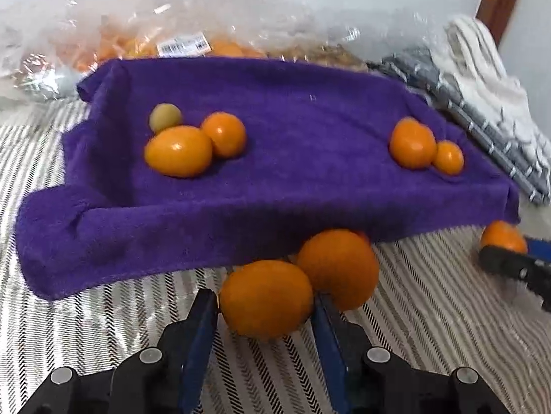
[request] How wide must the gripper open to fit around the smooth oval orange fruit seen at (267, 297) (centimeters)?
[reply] 3.5cm
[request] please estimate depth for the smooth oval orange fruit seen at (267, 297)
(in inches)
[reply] 4.1in
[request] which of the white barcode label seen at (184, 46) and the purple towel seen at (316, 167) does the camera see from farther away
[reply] the white barcode label
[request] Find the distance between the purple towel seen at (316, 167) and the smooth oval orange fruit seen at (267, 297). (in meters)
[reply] 0.137m
